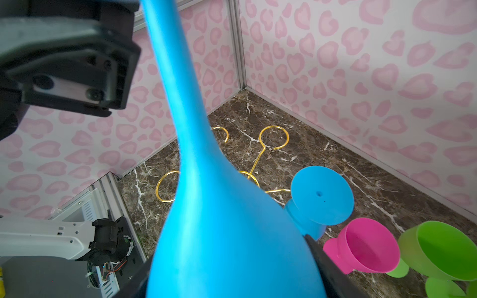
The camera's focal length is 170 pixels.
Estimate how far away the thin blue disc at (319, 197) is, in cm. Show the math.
True size ≈ 7.4 cm
Opposite edges: (306, 216), (338, 173)
Size in the image = √((338 - 306)² + (216 - 173)²) = 54 px
Distance from the camera = focal length × true size / size in the image = 170 × 7.4 / 54 = 23.3 cm
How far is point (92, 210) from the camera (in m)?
0.60
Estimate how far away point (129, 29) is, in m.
0.12
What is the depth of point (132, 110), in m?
0.63
